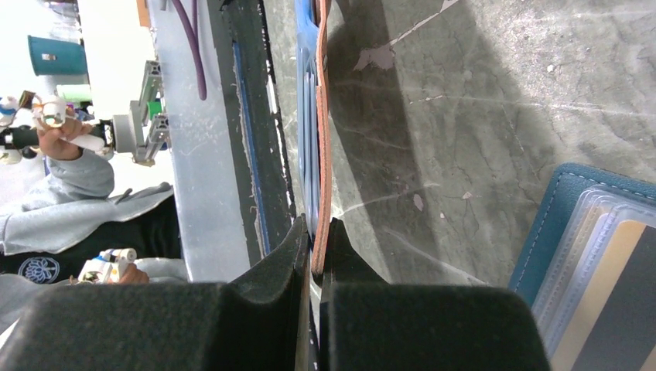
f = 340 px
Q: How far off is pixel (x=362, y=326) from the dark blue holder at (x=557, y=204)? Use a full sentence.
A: distance from the dark blue holder at (x=557, y=204) to pixel (x=362, y=326) is roughly 11 cm
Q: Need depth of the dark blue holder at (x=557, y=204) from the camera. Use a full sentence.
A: Seen from the camera, the dark blue holder at (x=557, y=204) lies at a depth of 12 cm.
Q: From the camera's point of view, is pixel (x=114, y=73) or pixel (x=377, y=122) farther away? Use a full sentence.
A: From the camera's viewpoint, the farther of pixel (x=377, y=122) and pixel (x=114, y=73) is pixel (x=114, y=73).
